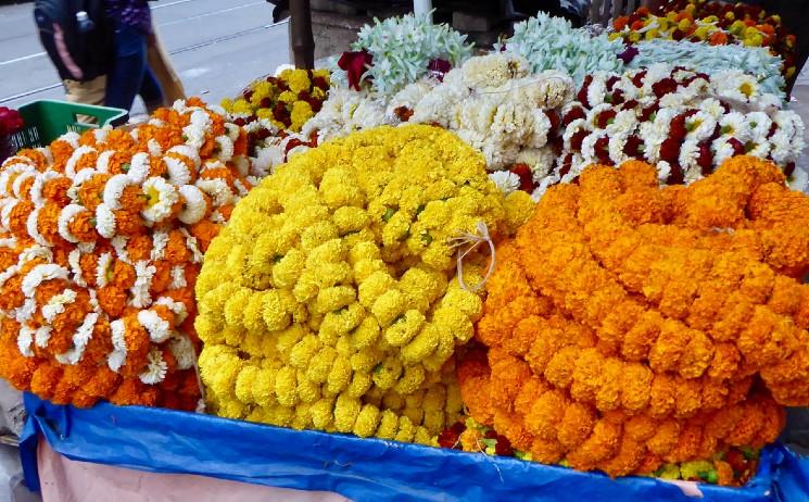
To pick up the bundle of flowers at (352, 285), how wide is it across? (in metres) 0.56
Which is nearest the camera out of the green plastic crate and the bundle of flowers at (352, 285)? bundle of flowers
